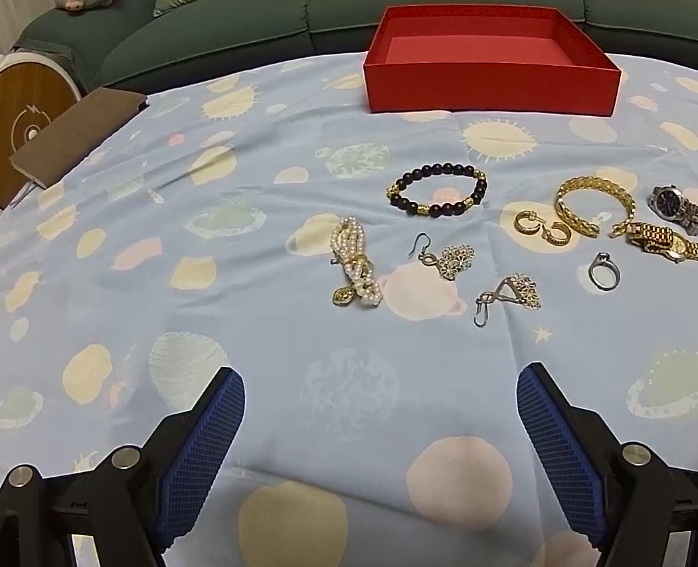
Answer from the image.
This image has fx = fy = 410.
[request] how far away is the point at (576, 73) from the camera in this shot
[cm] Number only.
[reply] 29.1
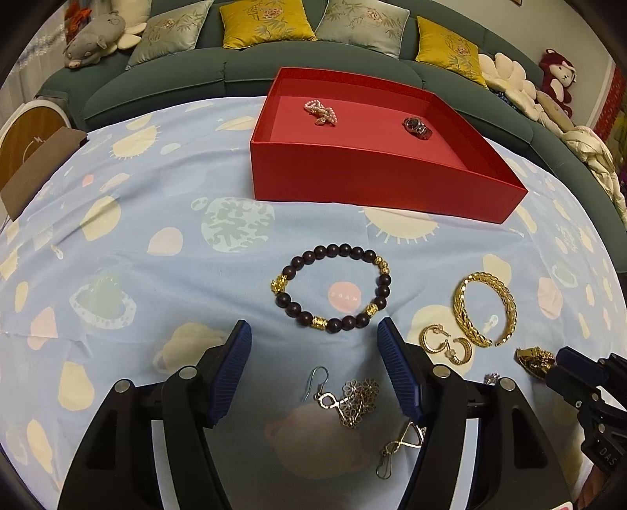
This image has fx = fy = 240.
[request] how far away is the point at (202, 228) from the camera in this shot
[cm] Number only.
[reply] 15.4
